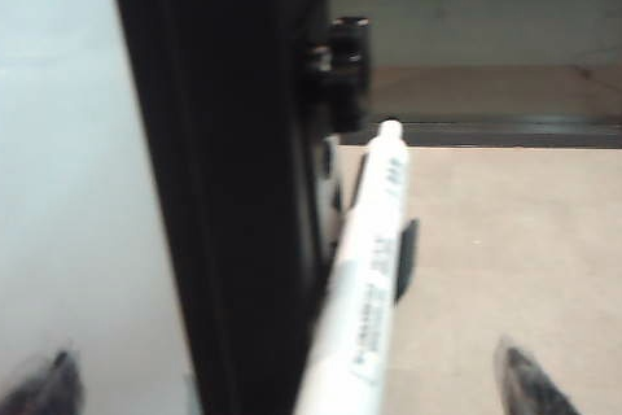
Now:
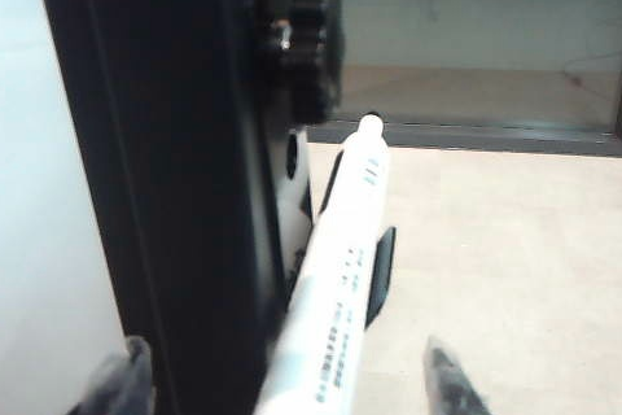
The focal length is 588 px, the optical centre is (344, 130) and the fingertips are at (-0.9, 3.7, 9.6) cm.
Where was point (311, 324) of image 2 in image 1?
[347, 303]
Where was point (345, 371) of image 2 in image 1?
[379, 339]
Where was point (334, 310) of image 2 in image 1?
[367, 290]
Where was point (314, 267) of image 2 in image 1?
[345, 256]
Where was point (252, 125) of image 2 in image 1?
[299, 133]
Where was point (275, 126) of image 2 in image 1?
[316, 134]
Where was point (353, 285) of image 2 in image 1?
[382, 269]
